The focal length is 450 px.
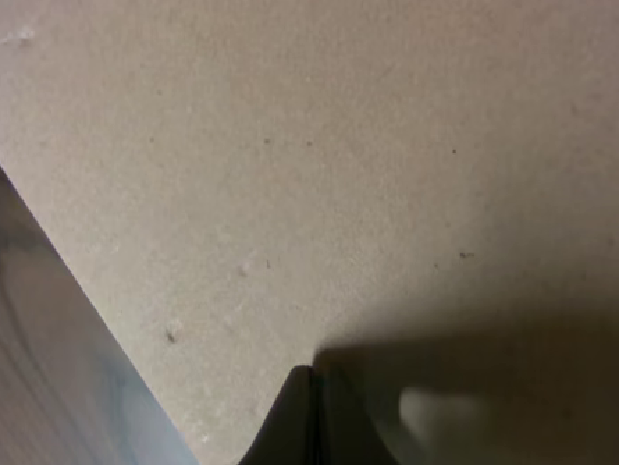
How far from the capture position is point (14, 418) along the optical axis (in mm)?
262

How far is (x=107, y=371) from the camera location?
239 millimetres

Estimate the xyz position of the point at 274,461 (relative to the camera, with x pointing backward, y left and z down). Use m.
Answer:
(-0.060, 0.005, 0.031)

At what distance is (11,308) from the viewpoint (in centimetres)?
26.1

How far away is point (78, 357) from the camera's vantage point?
24.5 cm

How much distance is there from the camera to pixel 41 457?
25.7 cm

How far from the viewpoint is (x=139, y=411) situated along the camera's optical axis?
0.233 m

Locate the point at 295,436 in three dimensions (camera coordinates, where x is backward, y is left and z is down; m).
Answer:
(-0.066, 0.002, 0.030)

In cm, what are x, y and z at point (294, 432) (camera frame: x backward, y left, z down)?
(-6.7, 0.2, 3.0)

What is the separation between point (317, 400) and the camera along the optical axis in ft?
0.272

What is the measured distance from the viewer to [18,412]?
261 millimetres

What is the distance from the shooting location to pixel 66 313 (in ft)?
0.811
